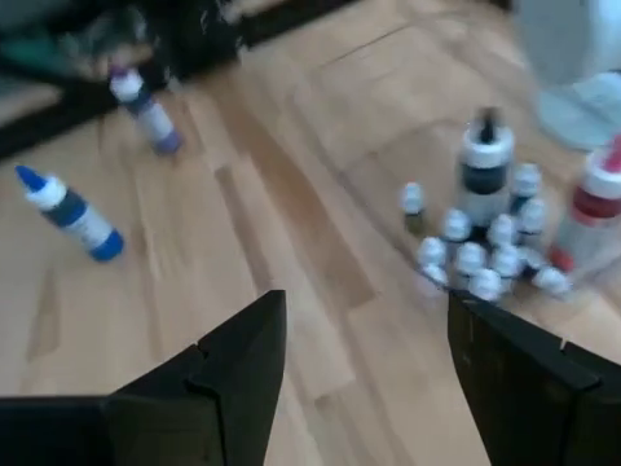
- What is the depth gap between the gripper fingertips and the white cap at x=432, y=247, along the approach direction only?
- 0.179 m
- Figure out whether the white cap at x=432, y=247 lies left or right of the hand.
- Right
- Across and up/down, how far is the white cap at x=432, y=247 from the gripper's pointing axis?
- Right: 0.060 m; down: 0.057 m
